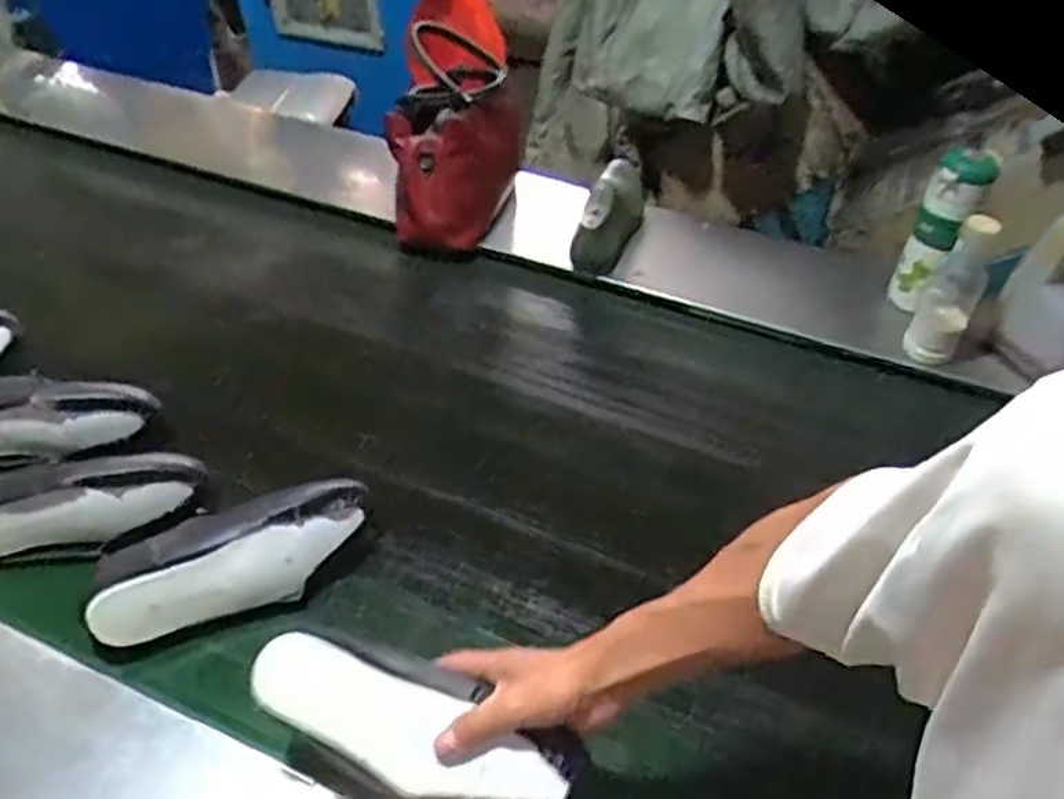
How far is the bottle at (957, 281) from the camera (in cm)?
110.5
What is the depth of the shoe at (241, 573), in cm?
84.7
